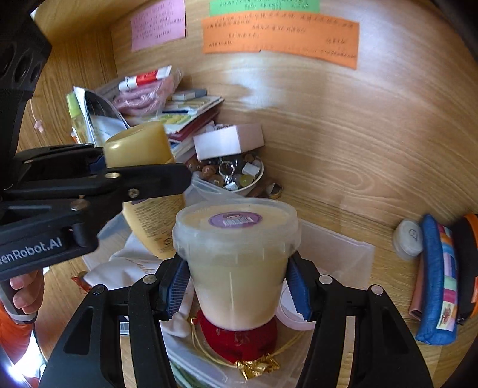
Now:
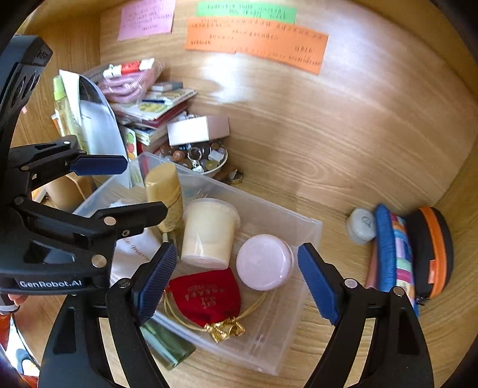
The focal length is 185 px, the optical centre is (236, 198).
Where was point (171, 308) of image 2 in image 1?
[199, 342]
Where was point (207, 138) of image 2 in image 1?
[239, 149]
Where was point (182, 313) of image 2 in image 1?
[212, 348]
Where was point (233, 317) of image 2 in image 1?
[267, 354]
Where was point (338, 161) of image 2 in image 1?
[384, 169]
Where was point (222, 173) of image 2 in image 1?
[258, 188]
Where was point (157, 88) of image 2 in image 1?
[179, 97]
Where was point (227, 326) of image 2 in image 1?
[261, 364]
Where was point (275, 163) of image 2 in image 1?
[316, 173]
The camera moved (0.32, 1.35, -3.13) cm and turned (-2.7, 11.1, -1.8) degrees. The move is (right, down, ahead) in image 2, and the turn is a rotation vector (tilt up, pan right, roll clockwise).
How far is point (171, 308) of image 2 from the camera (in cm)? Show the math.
Same point in image 1: (199, 342)
Lens distortion: too large to triangulate
Depth ≈ 17.0 cm
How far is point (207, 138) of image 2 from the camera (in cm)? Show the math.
Same point in image 1: (239, 149)
Lens distortion: small
Without the rotation = (239, 149) rotated by (2.7, -11.1, 1.8) degrees = (204, 138)
Disparity in x = 204 - 207 = -3 px, too small to triangulate
Depth ≈ 23.7 cm
